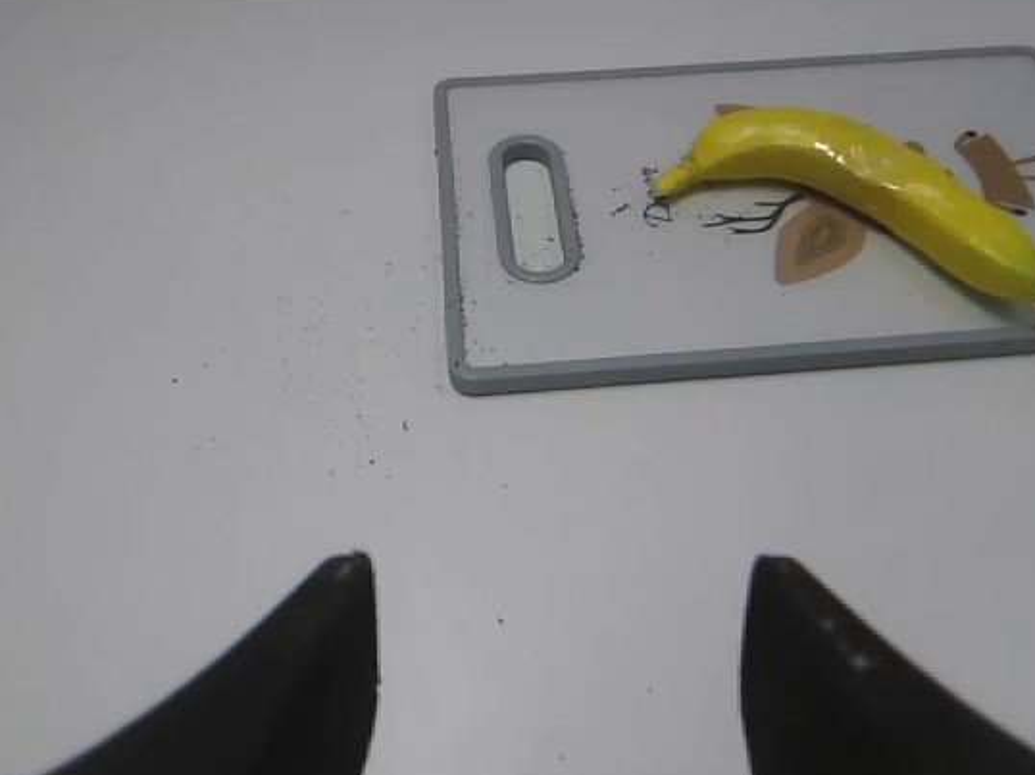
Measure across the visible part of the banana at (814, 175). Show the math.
True size ≈ 16.0 cm
Endpoints: (697, 141), (1033, 240)
Apparent size = √((1033 − 697)² + (240 − 141)²) = 350 px
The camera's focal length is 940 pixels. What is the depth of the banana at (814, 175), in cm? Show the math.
Distance from the camera = focal length × true size ÷ apparent size = 940 × 16.0 ÷ 350 = 43.0 cm
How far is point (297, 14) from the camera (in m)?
0.612
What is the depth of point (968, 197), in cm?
43.2
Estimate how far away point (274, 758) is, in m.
0.081
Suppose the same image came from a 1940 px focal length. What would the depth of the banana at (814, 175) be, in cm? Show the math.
Distance from the camera = focal length × true size ÷ apparent size = 1940 × 16.0 ÷ 350 = 88.7 cm
